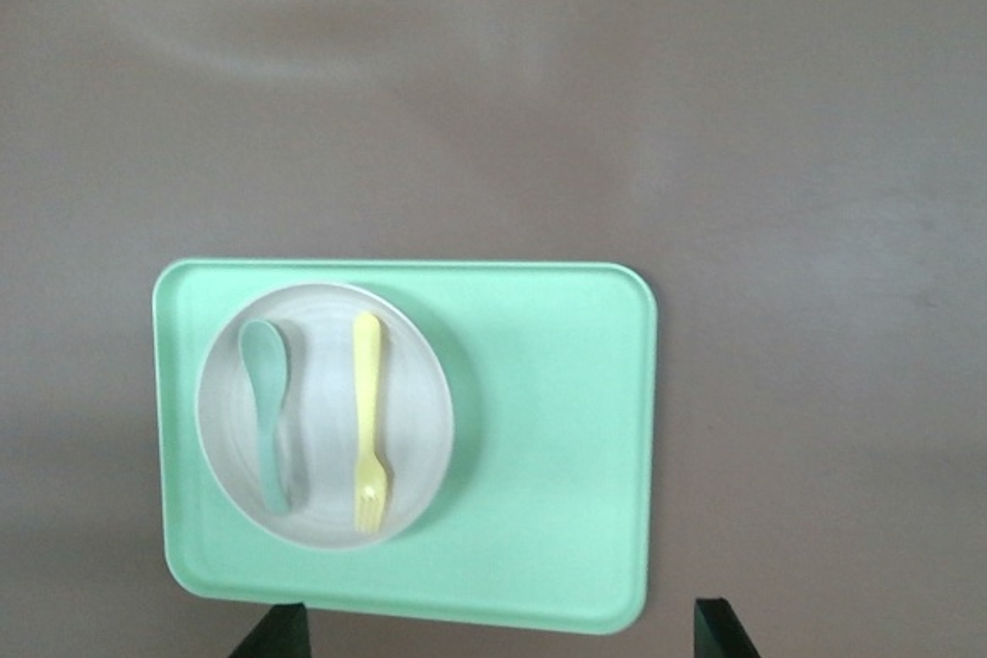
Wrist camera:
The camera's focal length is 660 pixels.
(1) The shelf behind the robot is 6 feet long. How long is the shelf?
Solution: The shelf is 6 feet long.
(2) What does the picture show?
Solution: A green tray on a brownish-grey surface holds a pale round plate with a teal spoon and a yellow fork on it.
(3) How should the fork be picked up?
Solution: Grasp it gently across the middle of its handle and lift it straight up.
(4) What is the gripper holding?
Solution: Nothing, it's empty.
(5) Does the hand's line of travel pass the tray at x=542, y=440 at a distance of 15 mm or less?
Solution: No
